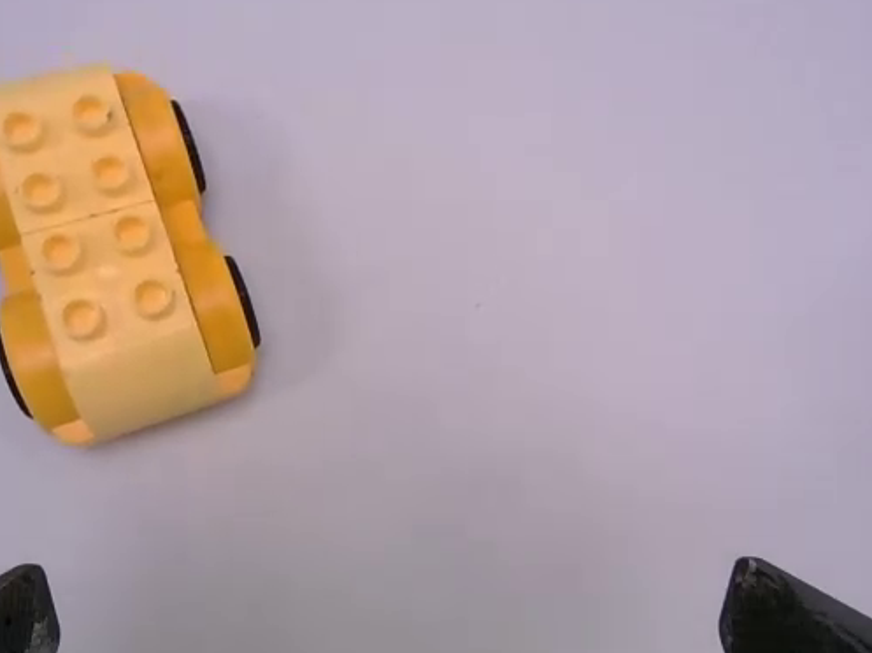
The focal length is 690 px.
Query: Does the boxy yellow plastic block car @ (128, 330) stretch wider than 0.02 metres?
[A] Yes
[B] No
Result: [A] Yes
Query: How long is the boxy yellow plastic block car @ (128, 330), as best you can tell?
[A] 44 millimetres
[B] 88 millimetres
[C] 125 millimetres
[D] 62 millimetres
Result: [B] 88 millimetres
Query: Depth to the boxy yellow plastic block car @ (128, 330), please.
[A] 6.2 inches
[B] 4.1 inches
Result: [A] 6.2 inches
